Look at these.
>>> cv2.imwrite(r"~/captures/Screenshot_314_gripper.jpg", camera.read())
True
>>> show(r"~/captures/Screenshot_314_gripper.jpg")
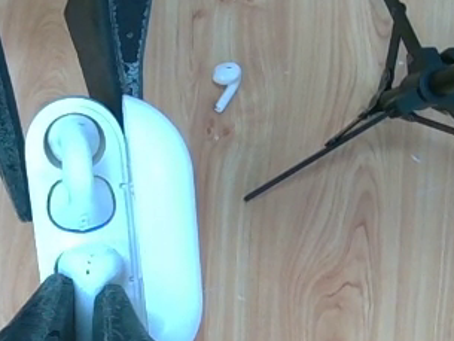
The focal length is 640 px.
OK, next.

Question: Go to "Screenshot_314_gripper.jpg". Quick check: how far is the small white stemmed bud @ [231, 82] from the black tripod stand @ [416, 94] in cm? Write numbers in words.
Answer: Eleven centimetres

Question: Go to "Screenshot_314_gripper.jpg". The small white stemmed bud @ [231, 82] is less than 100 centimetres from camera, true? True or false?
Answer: True

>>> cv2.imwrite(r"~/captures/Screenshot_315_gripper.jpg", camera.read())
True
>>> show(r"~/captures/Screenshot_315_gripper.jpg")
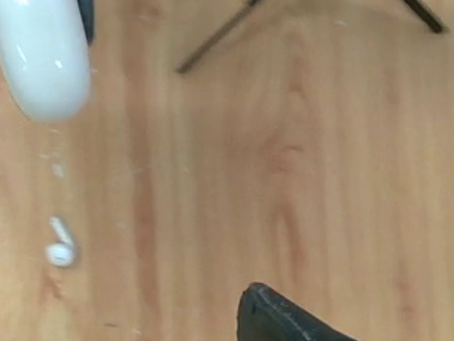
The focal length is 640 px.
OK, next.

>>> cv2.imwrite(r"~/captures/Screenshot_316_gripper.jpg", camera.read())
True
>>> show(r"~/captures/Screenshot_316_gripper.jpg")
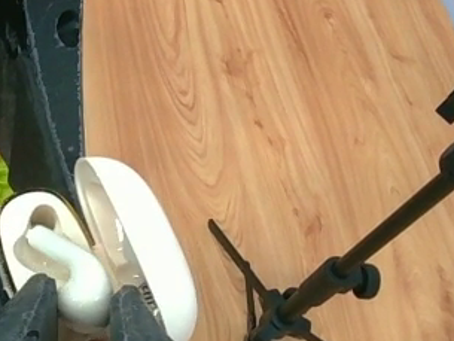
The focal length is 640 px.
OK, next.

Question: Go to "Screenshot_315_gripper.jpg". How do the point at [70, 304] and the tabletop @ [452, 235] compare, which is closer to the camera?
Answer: The point at [70, 304]

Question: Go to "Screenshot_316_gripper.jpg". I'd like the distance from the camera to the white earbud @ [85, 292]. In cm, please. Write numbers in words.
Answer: Fourteen centimetres

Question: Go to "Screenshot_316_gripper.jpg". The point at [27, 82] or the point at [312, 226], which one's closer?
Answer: The point at [27, 82]

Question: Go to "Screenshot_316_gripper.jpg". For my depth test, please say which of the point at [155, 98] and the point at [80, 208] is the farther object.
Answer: The point at [155, 98]

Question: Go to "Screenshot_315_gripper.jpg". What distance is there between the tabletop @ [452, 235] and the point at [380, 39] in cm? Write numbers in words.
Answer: Fourteen centimetres

